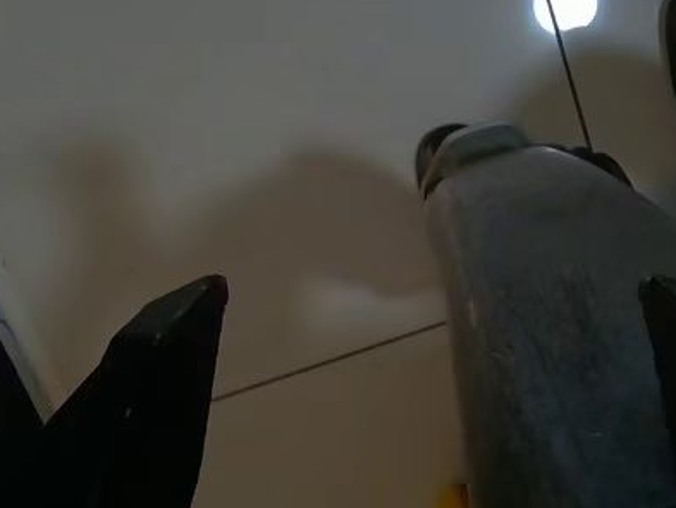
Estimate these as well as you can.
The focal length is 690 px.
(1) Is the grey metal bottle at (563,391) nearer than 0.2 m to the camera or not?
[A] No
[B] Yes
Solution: B
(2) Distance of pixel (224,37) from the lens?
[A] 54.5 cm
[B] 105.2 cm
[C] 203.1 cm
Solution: A
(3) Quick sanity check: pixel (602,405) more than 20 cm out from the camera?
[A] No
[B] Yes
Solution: A
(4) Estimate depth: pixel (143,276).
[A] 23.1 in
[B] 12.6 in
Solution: A
